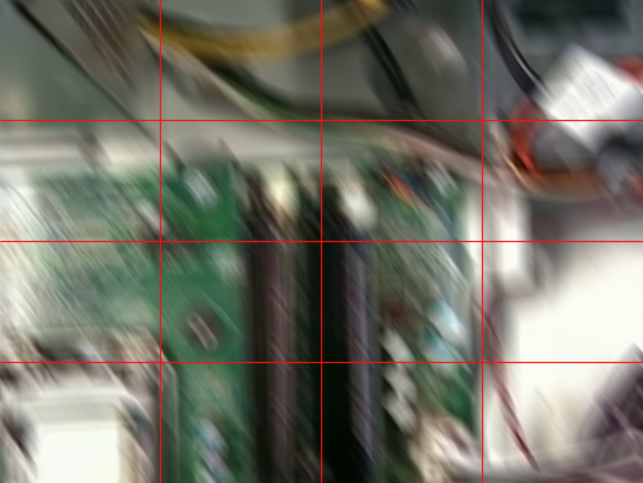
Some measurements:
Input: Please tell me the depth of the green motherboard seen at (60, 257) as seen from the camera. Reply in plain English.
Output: It's about 18.4 centimeters away.
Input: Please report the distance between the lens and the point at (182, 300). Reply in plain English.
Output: Depth: 18.8 centimeters.
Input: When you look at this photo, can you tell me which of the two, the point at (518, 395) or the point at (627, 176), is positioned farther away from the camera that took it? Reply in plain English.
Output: That would be the point at (518, 395).
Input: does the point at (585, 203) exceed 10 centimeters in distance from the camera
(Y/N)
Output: Y
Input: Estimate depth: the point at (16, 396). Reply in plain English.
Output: About 17.7 centimeters.
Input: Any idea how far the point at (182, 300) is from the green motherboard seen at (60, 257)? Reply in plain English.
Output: My estimate is 4.0 centimeters.
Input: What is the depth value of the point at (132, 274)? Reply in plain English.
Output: Looks like 18.6 centimeters.
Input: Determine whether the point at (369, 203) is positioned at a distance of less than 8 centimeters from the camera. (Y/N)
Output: N
